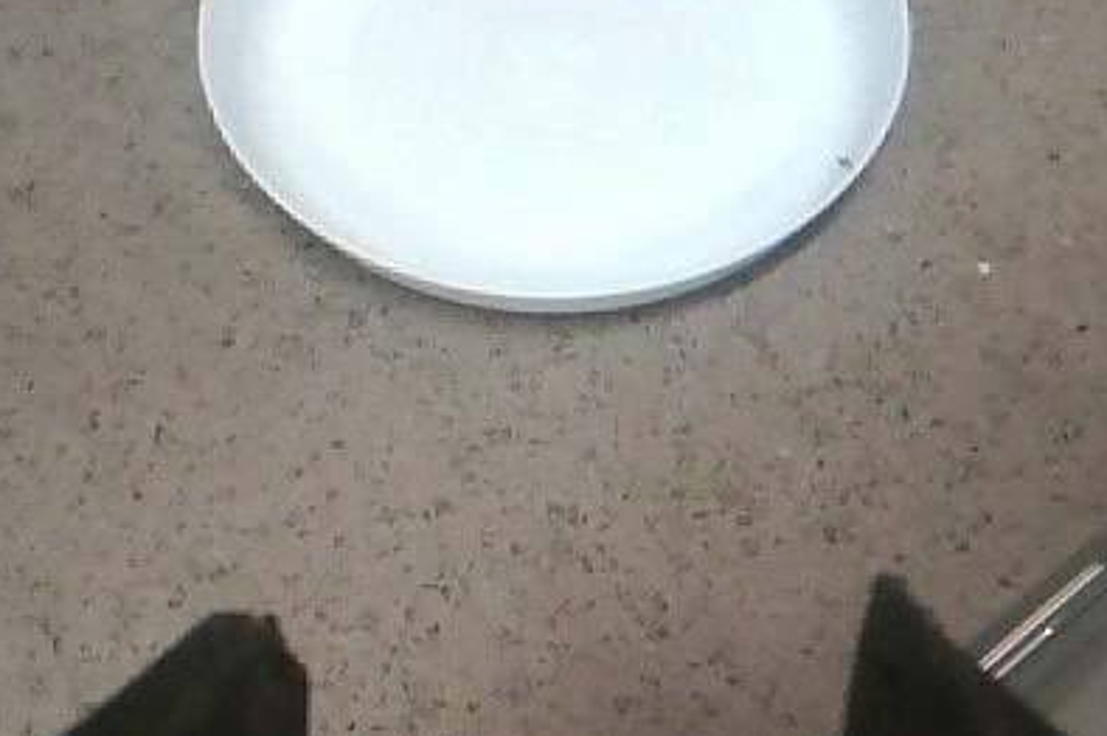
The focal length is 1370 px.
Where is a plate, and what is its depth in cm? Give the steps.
Position in the image: (552, 46)
Edge pixels: (200, 49), (908, 49)
Span in pixels = 908 - 200 = 708 px
True span: about 18.3 cm
Distance = focal length * true span / span in pixels = 1370 * 18.3 / 708 = 35.4 cm
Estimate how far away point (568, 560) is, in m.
0.30
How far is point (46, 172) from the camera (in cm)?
35.8
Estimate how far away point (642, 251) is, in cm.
34.2
